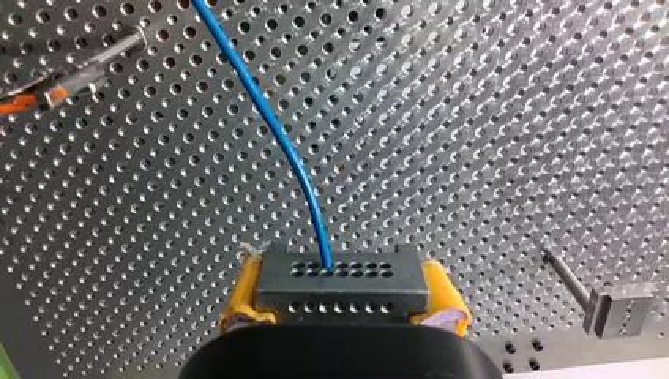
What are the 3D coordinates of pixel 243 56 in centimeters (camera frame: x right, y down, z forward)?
(-7.0, -11.0, 35.8)

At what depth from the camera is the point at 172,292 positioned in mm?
462

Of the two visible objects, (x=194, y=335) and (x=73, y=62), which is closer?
(x=73, y=62)

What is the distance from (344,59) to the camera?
0.36 metres

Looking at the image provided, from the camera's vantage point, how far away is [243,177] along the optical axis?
409 millimetres

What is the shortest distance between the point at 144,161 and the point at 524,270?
36.9 centimetres

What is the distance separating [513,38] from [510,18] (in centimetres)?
1.5

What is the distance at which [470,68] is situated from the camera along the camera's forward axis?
1.219 ft

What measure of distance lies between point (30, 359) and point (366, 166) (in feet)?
1.33

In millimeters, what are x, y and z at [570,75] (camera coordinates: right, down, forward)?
(185, -101, 378)

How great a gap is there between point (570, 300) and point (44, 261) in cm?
51.4

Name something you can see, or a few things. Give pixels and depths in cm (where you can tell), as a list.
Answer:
- clip post (608, 310): 34.7 cm
- grey connector (343, 273)

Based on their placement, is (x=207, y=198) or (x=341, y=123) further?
(x=207, y=198)

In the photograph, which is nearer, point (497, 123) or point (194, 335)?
point (497, 123)

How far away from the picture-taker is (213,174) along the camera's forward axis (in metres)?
0.40

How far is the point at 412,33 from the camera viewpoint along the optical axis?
357 millimetres

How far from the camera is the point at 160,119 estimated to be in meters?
0.38

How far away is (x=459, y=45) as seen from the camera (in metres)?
0.36
